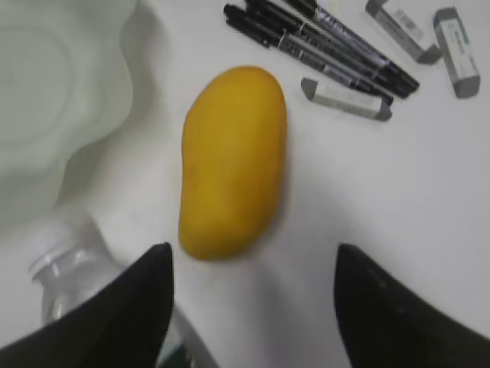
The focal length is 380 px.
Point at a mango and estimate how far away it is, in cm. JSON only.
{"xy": [235, 128], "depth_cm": 20.1}
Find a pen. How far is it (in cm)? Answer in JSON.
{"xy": [325, 17], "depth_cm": 27.4}
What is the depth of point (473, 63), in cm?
25.8
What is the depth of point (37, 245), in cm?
21.4
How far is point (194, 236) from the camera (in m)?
0.209
